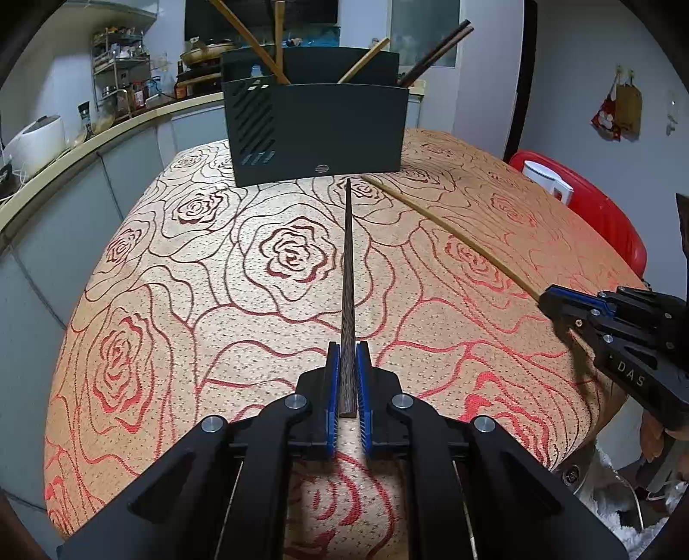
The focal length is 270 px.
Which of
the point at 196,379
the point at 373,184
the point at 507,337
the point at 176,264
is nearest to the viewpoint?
the point at 196,379

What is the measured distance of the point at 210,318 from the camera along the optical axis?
0.475ft

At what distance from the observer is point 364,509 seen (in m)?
0.078

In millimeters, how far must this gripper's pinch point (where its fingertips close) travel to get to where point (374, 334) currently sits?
22

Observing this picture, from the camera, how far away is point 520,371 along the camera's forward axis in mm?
124

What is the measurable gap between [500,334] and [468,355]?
31mm

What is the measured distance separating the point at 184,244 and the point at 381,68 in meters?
0.301

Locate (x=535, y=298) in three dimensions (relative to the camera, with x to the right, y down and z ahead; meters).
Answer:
(0.147, 0.010, 0.165)

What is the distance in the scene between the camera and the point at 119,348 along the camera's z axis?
0.121m

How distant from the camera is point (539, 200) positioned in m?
0.315

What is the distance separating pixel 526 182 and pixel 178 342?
1.758 feet

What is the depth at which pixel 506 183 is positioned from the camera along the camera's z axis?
0.341 meters

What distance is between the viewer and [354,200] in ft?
0.826

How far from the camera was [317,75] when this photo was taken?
9.32 inches

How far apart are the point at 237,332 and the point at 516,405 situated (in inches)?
6.24

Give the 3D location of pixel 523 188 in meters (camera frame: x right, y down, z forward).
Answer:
(0.293, -0.158, 0.339)

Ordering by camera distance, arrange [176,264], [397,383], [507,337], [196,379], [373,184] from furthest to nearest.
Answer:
[373,184] → [176,264] → [507,337] → [196,379] → [397,383]

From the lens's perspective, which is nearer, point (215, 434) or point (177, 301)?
point (215, 434)

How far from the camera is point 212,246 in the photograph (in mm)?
196

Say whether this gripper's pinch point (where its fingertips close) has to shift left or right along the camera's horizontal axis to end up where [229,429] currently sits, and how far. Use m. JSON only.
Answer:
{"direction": "left", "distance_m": 0.035}

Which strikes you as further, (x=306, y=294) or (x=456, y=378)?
(x=306, y=294)

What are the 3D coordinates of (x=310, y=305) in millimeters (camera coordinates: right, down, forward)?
(-20, 12, 156)

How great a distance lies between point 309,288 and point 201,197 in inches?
7.90

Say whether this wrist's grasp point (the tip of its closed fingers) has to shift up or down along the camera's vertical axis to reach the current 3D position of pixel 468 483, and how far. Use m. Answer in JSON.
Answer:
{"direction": "down", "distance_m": 0.024}

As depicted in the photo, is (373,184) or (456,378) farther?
(373,184)

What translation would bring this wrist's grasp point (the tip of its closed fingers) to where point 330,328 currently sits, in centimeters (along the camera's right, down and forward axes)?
(-0.7, -1.2, 1.4)

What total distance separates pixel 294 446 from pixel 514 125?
2499 millimetres
